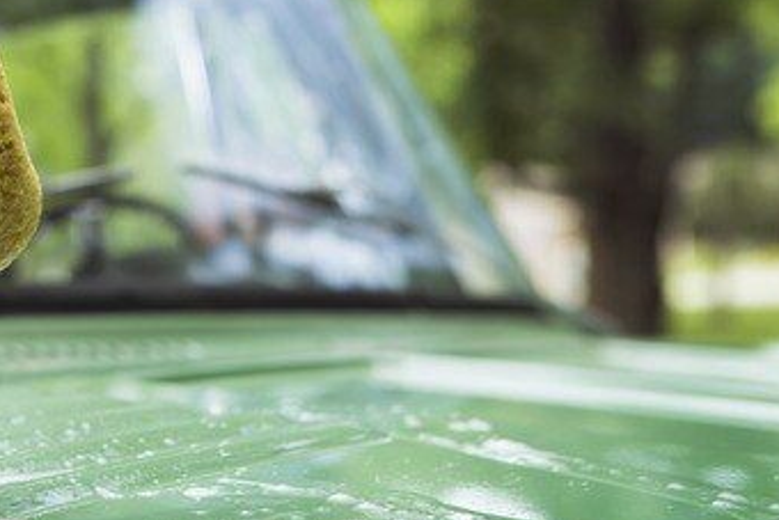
Prompt: How far is the windshield wiper near (312,198) to point (305,168)?
Response: 7 centimeters.

Prompt: Is the gap between the camera and point (305,168) smaller than 500 centimeters? Yes or no?
Response: Yes.

Prompt: Tell me if the windshield wiper near (312,198) is nearer to the camera than 600 centimeters. Yes or no?
Response: Yes.

